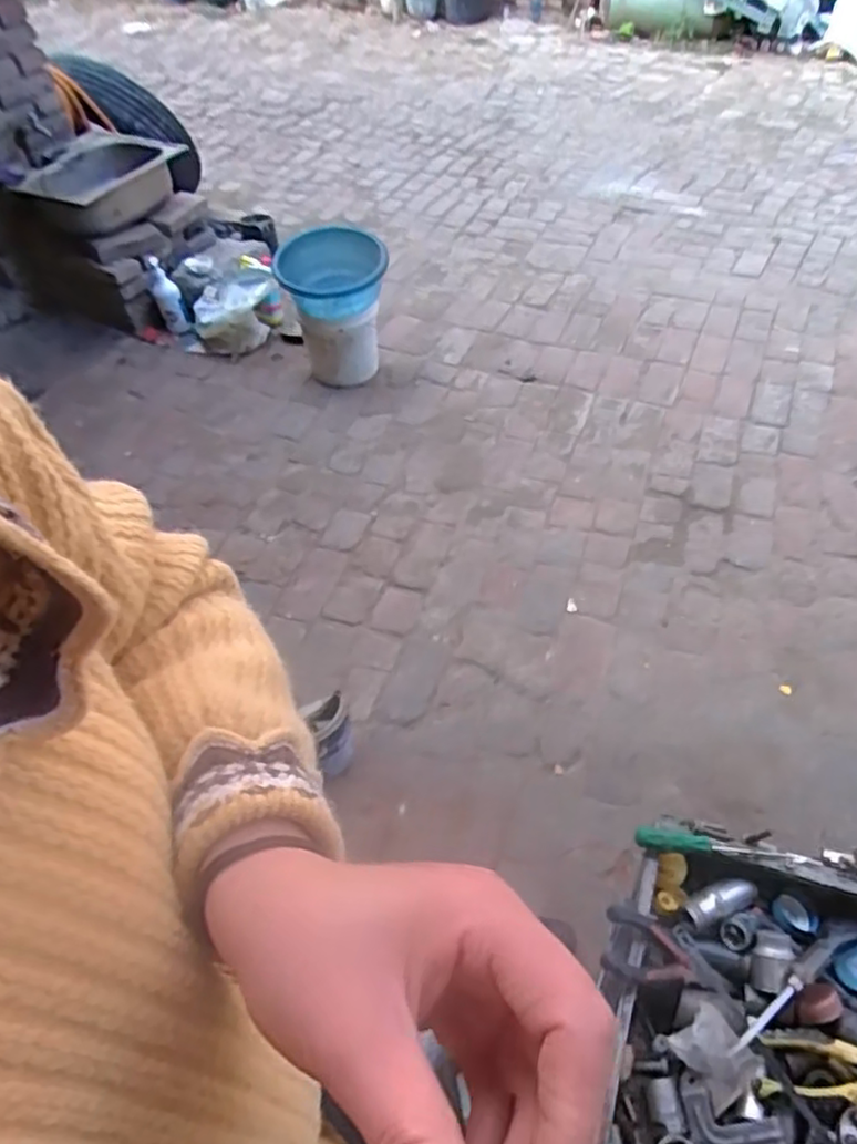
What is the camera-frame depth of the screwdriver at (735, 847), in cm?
66.8
